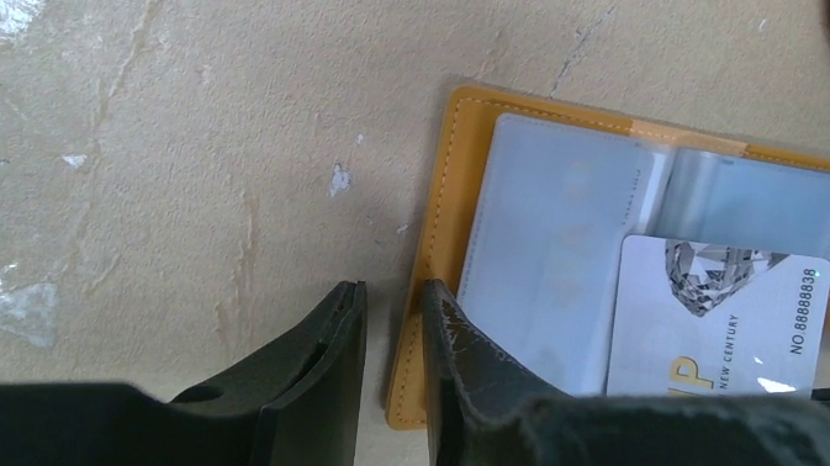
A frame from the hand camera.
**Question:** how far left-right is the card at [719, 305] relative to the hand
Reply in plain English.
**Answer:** The sideways correction needed to align the end effector with the card at [719, 305] is 9.6 cm to the right.

